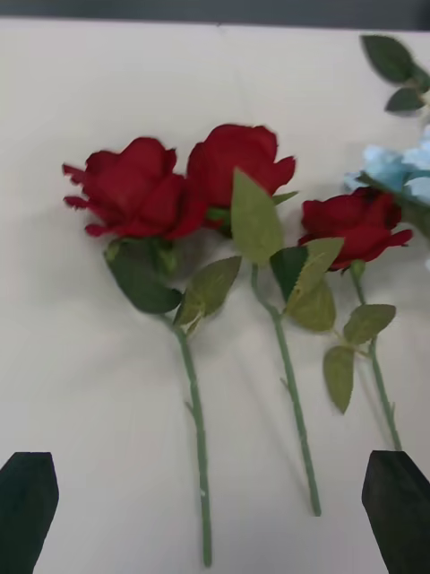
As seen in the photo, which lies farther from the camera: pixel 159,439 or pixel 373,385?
pixel 373,385

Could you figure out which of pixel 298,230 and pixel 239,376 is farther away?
pixel 298,230

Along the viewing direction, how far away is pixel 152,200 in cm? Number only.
22.8

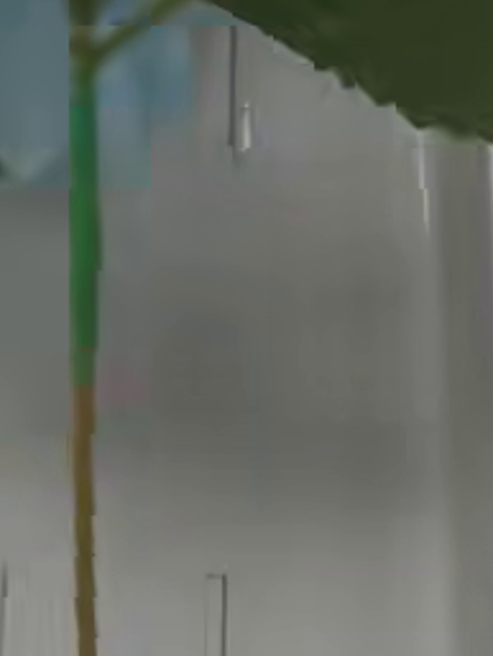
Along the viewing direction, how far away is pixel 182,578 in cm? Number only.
23.1

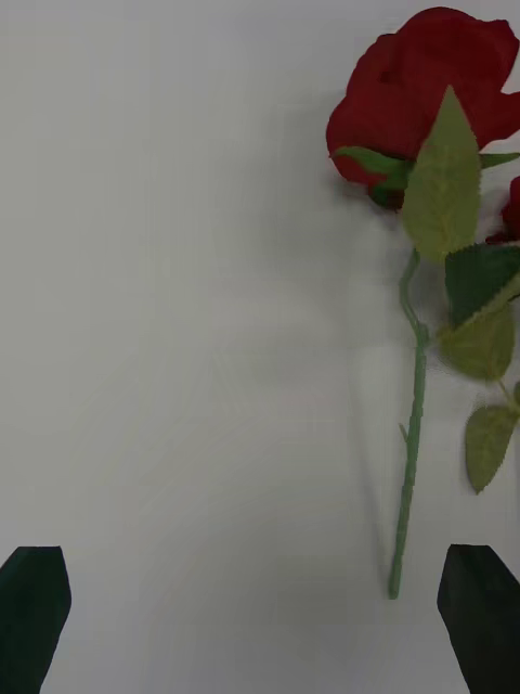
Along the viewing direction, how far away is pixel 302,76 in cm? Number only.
23.6

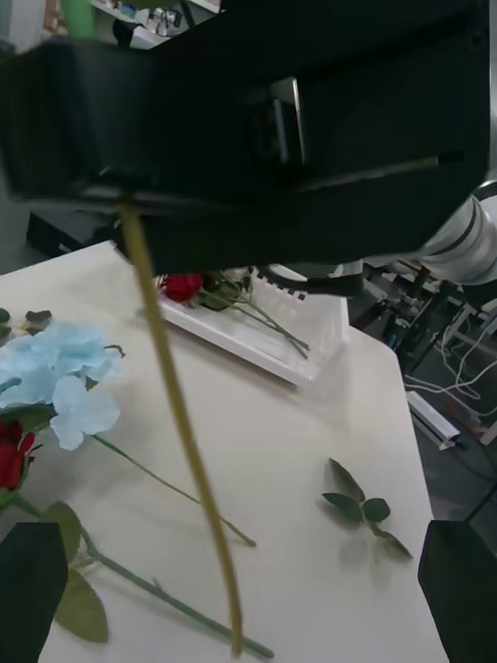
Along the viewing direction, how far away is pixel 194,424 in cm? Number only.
51.8

